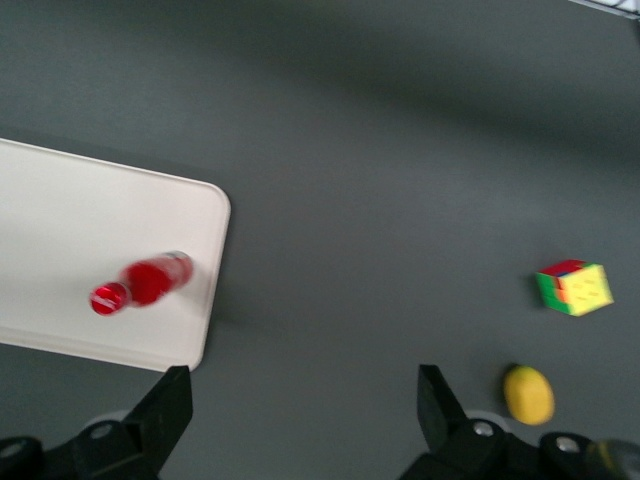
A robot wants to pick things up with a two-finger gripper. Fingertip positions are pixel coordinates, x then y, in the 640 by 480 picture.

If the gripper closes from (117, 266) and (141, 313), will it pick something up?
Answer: Yes

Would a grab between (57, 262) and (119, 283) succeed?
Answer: No

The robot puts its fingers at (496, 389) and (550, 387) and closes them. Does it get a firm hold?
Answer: Yes

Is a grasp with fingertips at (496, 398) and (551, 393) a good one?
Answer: Yes

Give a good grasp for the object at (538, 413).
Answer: [[510, 417], [539, 368]]

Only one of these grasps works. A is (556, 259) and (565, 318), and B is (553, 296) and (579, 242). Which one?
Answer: A

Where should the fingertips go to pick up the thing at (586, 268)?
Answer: [[557, 313], [581, 257]]

